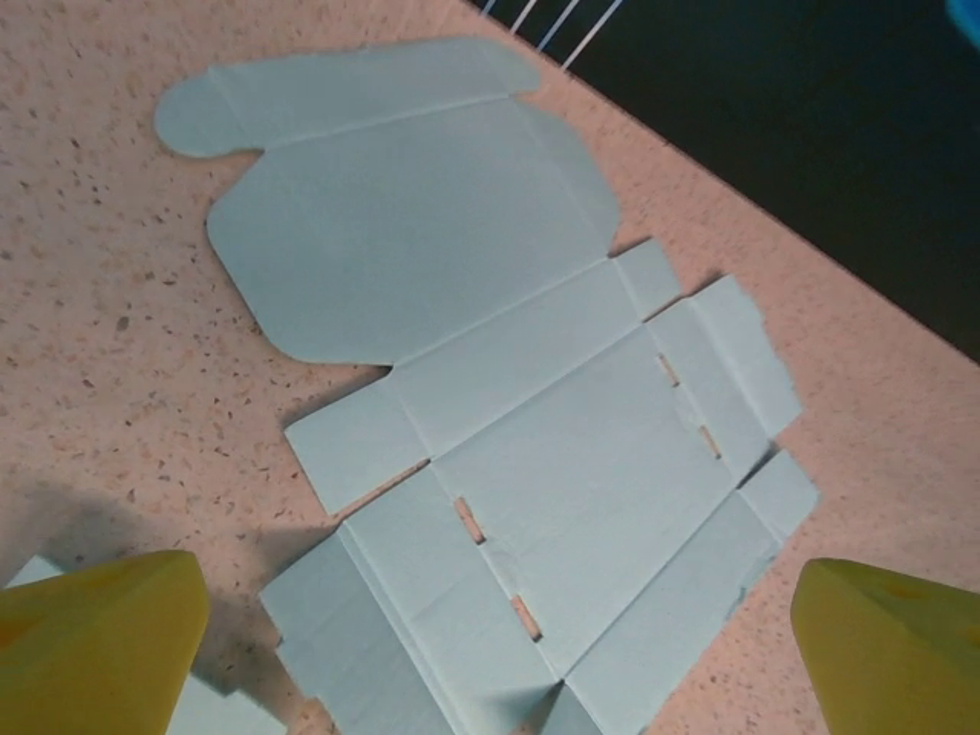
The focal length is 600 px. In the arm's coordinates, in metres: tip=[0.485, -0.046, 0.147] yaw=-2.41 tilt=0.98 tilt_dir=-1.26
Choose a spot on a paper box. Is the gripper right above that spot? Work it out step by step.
Paper box: at (521, 444)
Where the gripper would land: (296, 595)
Error right in the picture ≈ 0.089 m
Error up in the picture ≈ 0.064 m
Picture right, in the arm's axes = (cos(yaw), sin(yaw)) = (cos(-2.41), sin(-2.41)) = (-0.744, -0.668)
Picture up, in the arm's axes = (-sin(yaw), cos(yaw)) = (0.668, -0.744)
Move = error right · picture right + error up · picture up = 0.089 · (-0.744, -0.668) + 0.064 · (0.668, -0.744) = (-0.023, -0.107) m
Target = tip + move = (0.485, -0.046) + (-0.023, -0.107) = (0.462, -0.153) m
Distance to move = √((-0.023)² + (-0.107)²) = 0.109 m
Lined up (within 0.02 m)? 0.109 ≥ 0.02, so no
